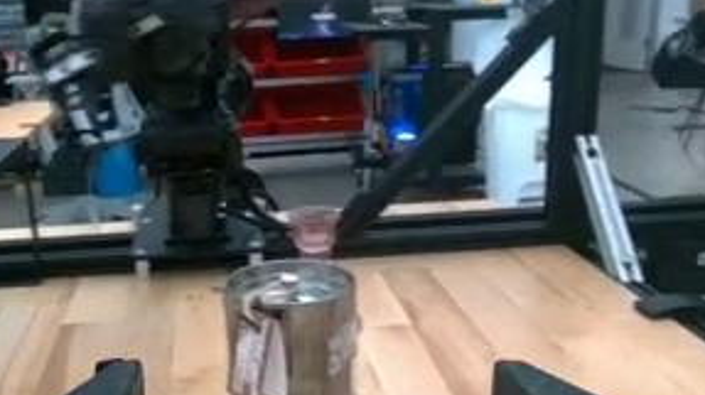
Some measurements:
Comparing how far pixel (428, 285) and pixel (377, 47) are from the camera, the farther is pixel (377, 47).
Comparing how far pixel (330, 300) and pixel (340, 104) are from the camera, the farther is pixel (340, 104).
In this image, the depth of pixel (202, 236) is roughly 0.758 metres.
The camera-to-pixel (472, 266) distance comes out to 0.757 metres.
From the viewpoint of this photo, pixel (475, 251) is 0.806 metres away.
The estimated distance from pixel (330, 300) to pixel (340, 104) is 4.583 metres.
